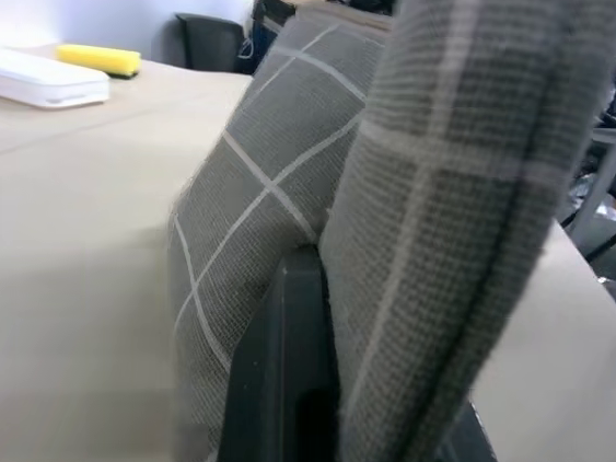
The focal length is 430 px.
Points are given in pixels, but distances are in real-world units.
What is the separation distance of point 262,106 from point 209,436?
8.3 centimetres

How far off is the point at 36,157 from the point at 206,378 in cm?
29.8

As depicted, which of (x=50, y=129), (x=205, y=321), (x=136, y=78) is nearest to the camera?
(x=205, y=321)

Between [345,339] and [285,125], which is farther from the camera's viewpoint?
[285,125]

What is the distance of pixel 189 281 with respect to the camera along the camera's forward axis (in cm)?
11.1

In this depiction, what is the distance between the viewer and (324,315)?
0.065m

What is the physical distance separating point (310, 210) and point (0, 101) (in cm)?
47.0

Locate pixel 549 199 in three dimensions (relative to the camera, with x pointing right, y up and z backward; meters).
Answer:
(0.028, 0.004, -0.050)

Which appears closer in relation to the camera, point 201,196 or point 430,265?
point 430,265

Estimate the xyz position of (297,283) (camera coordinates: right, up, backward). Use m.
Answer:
(-0.002, -0.008, -0.069)

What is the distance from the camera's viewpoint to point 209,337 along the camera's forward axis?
0.096 m

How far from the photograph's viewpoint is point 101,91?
18.26 inches

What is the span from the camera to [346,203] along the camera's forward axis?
0.065 metres

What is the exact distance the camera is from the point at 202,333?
0.098 meters

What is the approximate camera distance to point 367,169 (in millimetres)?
62

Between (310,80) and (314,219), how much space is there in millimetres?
42

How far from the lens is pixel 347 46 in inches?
4.45

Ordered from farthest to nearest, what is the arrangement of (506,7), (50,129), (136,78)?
(136,78), (50,129), (506,7)

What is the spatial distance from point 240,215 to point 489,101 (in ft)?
0.223

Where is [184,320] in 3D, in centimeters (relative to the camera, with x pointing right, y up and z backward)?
(-3.1, -2.3, -10.8)

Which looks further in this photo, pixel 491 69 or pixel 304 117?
pixel 304 117

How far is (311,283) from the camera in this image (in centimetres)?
6.9
